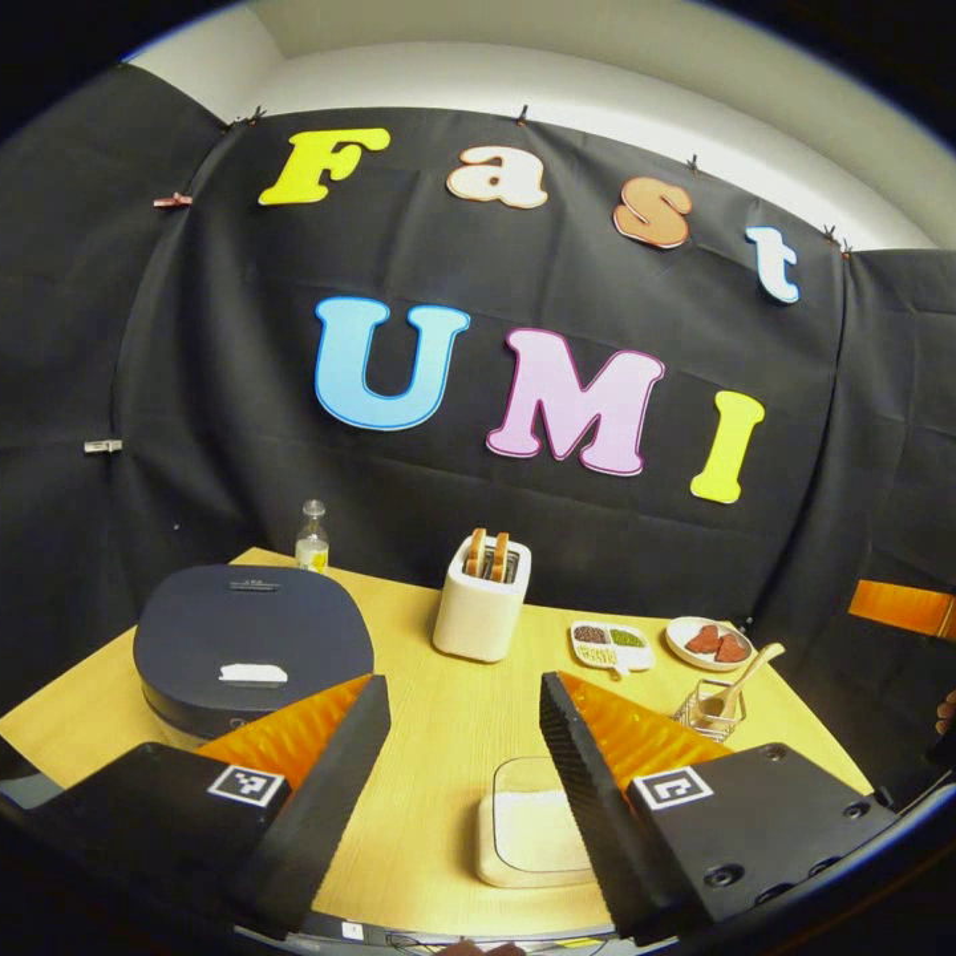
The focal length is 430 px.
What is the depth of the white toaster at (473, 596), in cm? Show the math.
Real span ≈ 12.2 cm
Edge pixels: (442, 589), (521, 607)
Span in the image = √((521 − 442)² + (607 − 589)²) = 81 px
Depth = focal length × real span ÷ span in the image = 430 × 12.2 ÷ 81 = 64.8 cm
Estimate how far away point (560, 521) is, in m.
0.940
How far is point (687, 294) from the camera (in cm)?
81.0
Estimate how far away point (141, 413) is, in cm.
79.8
